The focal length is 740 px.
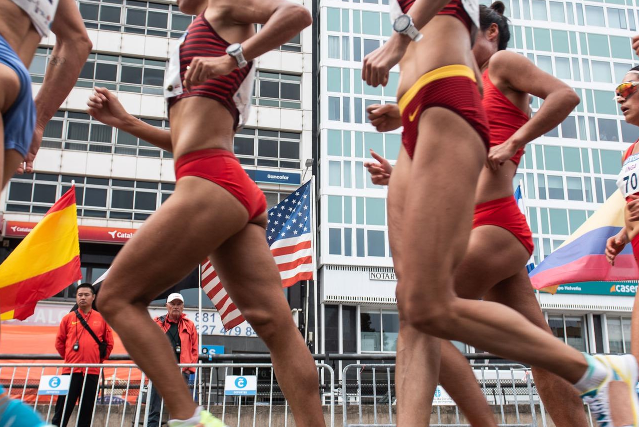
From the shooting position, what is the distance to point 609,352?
34.7 m

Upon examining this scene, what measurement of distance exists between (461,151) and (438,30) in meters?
0.51

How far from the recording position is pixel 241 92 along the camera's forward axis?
317 cm

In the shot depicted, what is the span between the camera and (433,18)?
2.72 metres

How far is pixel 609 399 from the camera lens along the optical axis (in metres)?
2.40

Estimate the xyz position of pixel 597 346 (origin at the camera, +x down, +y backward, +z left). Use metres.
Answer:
(6.06, -34.03, -12.66)

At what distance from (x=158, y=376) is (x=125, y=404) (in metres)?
6.40

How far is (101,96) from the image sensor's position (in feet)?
10.8

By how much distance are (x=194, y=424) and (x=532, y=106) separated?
33.0m

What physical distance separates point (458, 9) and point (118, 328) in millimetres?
1752

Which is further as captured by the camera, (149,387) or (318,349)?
(318,349)

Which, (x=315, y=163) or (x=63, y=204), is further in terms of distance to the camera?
(x=315, y=163)

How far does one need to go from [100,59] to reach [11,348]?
1443cm

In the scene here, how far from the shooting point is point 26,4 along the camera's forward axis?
228 centimetres

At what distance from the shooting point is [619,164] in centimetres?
3731

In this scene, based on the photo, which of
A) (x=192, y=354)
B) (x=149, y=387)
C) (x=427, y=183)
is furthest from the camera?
(x=192, y=354)

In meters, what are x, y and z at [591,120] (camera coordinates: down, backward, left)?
(-4.63, -37.13, -13.54)

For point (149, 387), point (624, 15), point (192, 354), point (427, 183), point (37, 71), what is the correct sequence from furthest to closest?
1. point (624, 15)
2. point (37, 71)
3. point (192, 354)
4. point (149, 387)
5. point (427, 183)

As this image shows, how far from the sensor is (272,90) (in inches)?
1332

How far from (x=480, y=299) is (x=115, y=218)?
28.4 meters

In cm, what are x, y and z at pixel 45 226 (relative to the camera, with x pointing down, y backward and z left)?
(17, -1011, 377)

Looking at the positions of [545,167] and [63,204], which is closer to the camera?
[63,204]

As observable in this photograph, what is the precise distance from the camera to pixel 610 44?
3867cm
